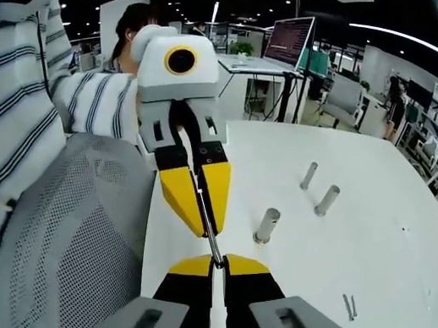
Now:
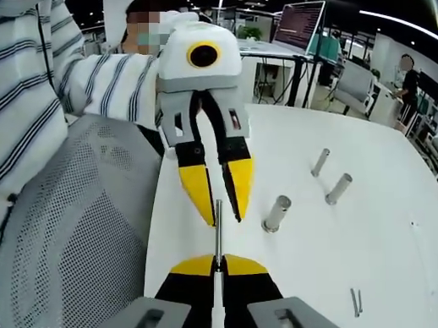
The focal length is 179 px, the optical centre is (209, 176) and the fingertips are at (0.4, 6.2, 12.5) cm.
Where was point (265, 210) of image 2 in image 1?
[255, 223]
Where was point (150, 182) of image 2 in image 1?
[143, 196]
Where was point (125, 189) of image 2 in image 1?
[120, 203]
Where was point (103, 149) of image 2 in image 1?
[96, 163]
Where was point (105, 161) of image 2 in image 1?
[99, 174]
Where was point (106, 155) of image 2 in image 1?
[99, 169]
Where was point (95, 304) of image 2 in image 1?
[93, 312]
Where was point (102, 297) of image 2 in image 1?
[100, 305]
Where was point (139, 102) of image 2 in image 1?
[122, 120]
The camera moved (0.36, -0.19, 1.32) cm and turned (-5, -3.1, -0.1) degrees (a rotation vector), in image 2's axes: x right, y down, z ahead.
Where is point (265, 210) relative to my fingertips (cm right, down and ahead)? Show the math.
Match in image 1: (255, 223)
Lens distortion: small
Without the rotation = (255, 223) rotated by (5, 3.1, 0.1) degrees = (264, 207)
Disparity in y = 207 - 210 = -3 px, too small to triangulate
Estimated depth: about 26.8 cm
Right of the camera: about 8.7 cm
Down from the camera: about 5.4 cm
Offset = (right, down, depth) - fingertips = (8.7, 5.4, 26.8) - (0.4, 6.2, 12.5) = (8.3, -0.8, 14.3) cm
Would closing now pinch that exact spot? no
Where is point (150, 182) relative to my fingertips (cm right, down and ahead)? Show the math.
Match in image 1: (143, 196)
Lens distortion: small
Without the rotation = (143, 196) rotated by (5, 3.1, 0.1) degrees = (154, 180)
Disparity in x = 154 - 150 = 4 px, too small to triangulate
Estimated depth: about 32.1 cm
Right of the camera: about -11.0 cm
Down from the camera: about 1.1 cm
Offset = (right, down, depth) - fingertips = (-11.0, 1.1, 32.1) - (0.4, 6.2, 12.5) = (-11.4, -5.1, 19.6) cm
Would closing now pinch that exact spot? no
